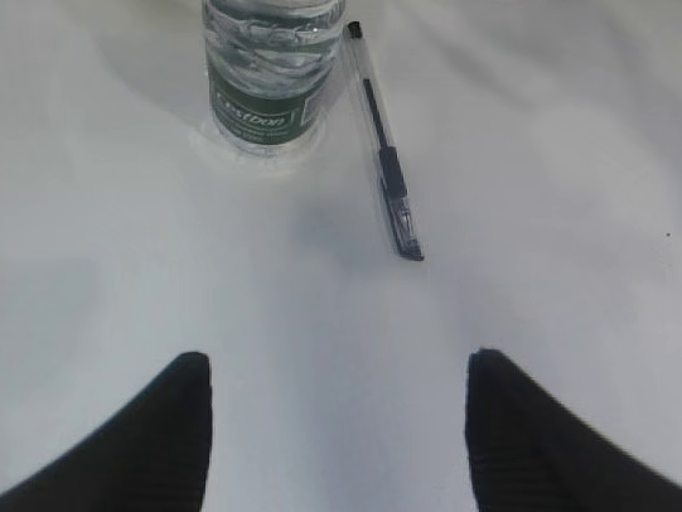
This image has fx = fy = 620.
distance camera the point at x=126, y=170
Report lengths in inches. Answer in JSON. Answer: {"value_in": 13.2}
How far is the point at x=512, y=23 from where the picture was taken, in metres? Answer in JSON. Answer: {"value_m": 0.395}
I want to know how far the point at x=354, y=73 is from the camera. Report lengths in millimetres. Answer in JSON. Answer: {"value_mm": 370}
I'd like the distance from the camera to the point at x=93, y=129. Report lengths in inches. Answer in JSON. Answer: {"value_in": 13.3}
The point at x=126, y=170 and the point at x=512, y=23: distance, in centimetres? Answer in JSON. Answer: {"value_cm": 25.5}
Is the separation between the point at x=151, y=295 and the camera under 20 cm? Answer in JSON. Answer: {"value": false}
